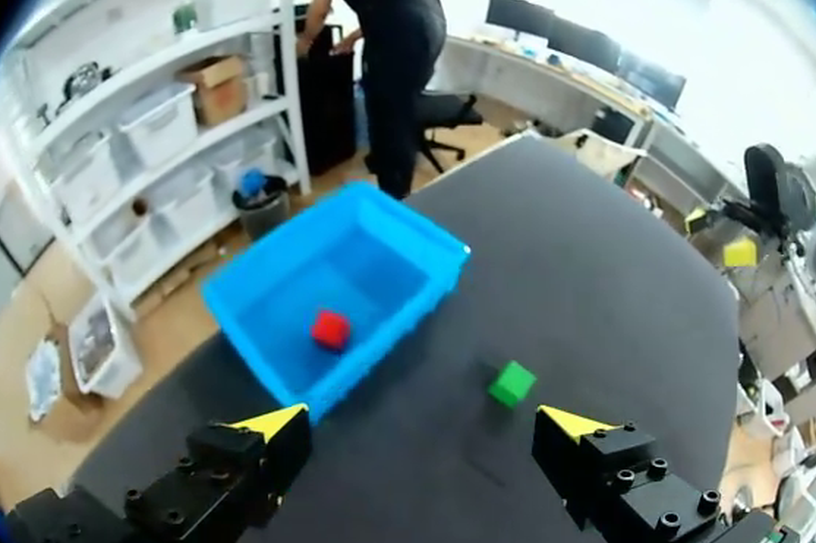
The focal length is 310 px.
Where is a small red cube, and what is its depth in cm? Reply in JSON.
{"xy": [331, 327], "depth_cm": 28.9}
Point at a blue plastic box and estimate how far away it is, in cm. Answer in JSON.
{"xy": [361, 256], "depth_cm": 37.7}
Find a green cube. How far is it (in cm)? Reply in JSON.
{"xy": [514, 381], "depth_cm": 28.2}
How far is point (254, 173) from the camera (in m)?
1.099
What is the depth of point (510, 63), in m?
2.270
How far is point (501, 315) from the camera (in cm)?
35.8
